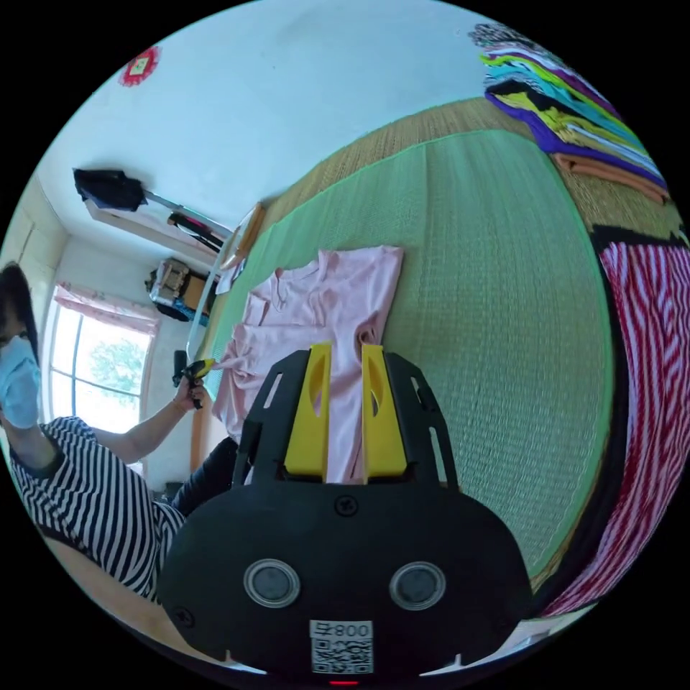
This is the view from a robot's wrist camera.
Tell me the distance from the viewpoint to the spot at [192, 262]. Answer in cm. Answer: ~247.2 centimeters
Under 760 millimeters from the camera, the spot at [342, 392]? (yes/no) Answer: yes
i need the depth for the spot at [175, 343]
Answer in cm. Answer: ~320.2 centimeters
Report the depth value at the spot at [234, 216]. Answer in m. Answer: ~1.389 meters
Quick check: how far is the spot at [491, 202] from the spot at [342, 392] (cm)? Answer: ~45.0 centimeters
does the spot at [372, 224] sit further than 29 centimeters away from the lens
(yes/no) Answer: yes
